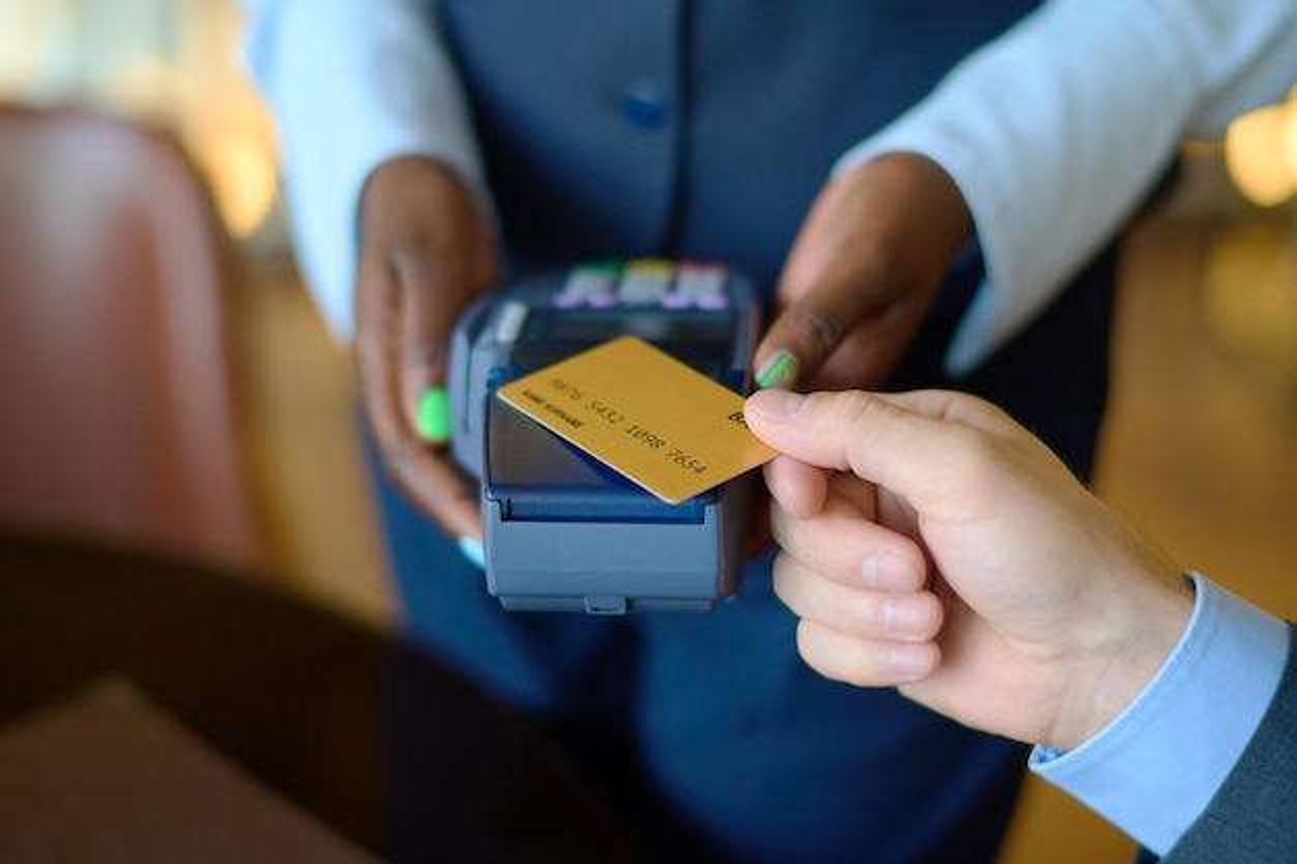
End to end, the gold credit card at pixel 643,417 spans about 9.6 cm.
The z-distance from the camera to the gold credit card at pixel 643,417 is 72.9 cm.
